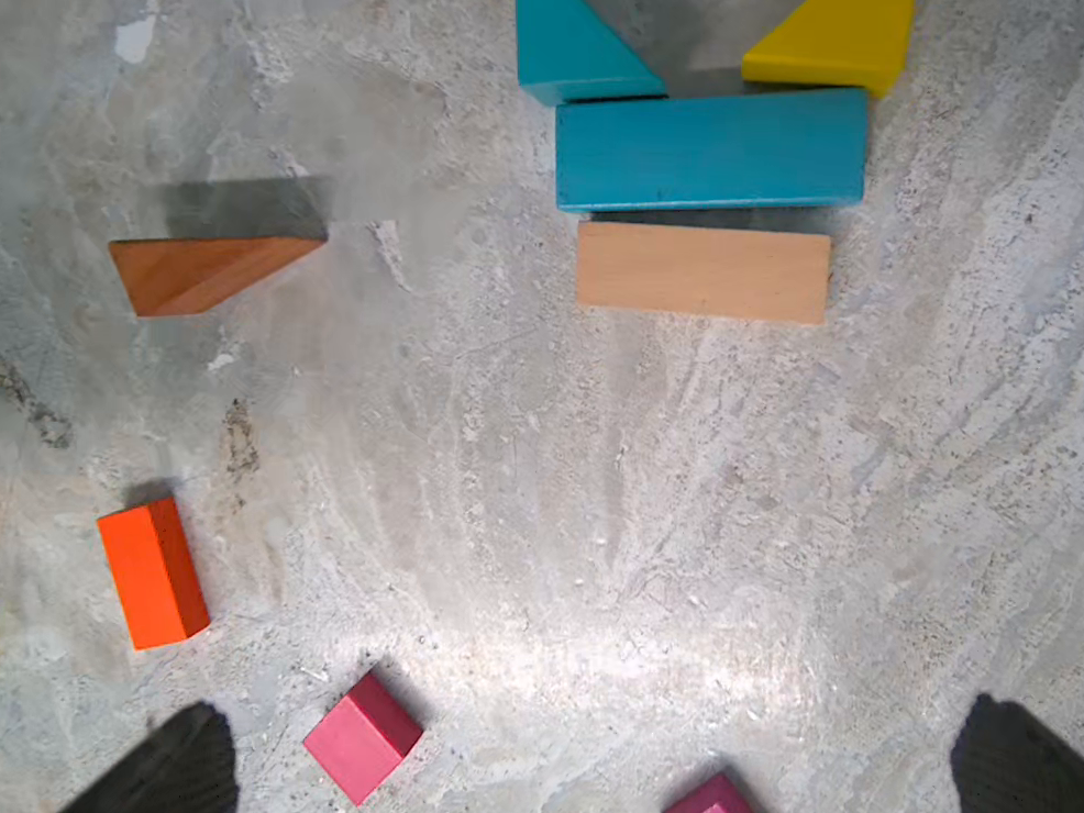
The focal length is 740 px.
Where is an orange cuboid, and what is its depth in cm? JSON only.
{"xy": [151, 574], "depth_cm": 27.3}
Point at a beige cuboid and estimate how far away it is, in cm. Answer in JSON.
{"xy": [699, 273], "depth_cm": 22.1}
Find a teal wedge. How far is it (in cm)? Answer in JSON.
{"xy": [568, 30], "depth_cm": 21.1}
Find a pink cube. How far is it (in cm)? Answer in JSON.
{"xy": [363, 739], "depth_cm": 26.1}
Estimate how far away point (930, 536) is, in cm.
22.8
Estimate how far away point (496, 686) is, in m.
0.259
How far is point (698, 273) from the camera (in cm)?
22.1
